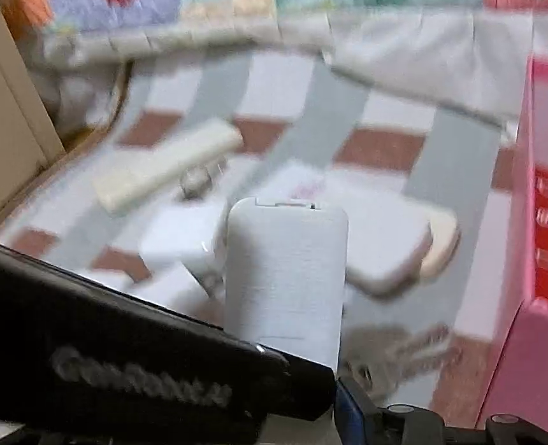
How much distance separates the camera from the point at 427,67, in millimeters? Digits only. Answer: 407
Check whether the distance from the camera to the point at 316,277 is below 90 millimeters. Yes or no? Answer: No
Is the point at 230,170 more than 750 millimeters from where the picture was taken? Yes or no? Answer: No
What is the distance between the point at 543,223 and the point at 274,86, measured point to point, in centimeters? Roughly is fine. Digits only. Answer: 33
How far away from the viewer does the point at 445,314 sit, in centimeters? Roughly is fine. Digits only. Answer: 27
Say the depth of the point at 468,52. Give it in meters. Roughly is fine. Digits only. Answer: 0.38
